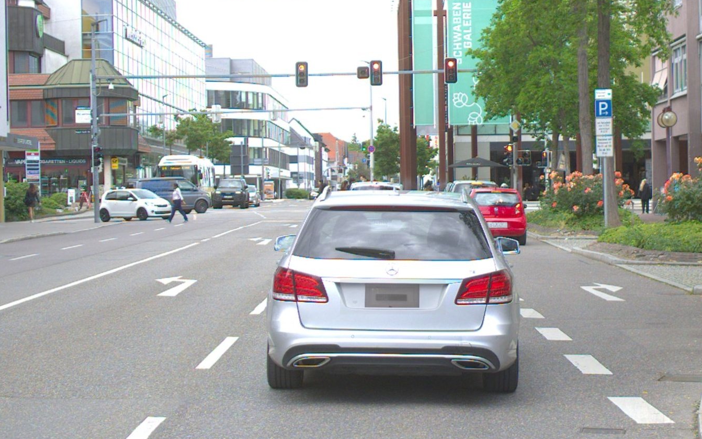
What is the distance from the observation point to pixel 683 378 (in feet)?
47.9

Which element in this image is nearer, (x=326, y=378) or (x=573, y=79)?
(x=326, y=378)

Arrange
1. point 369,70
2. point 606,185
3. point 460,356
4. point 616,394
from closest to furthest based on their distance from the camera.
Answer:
1. point 460,356
2. point 616,394
3. point 606,185
4. point 369,70

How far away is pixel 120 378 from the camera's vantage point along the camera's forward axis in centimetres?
1406

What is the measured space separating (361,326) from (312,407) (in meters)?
0.82

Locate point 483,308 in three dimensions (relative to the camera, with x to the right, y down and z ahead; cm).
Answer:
(89, 59, 1202)

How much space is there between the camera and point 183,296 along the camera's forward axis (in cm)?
2340

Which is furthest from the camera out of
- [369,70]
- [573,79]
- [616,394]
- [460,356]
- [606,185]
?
[369,70]

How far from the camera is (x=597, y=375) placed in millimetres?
14522

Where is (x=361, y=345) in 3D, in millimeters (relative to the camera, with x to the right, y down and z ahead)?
(67, 830, 11900)

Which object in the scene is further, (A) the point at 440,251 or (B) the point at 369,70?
(B) the point at 369,70

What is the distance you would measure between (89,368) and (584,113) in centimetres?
5083

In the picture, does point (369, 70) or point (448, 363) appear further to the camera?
point (369, 70)

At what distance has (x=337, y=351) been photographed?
11941mm

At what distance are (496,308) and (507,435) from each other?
106 centimetres

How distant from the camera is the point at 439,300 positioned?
39.6 feet

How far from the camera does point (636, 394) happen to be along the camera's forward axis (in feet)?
44.0

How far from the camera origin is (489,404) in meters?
12.8

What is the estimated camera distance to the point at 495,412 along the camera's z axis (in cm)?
1231

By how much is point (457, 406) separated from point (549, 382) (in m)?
1.69

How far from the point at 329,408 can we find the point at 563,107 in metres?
48.2

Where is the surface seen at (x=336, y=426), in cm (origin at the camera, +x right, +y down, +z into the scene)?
(-9, 134, 1164)

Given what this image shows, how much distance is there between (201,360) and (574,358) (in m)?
3.33
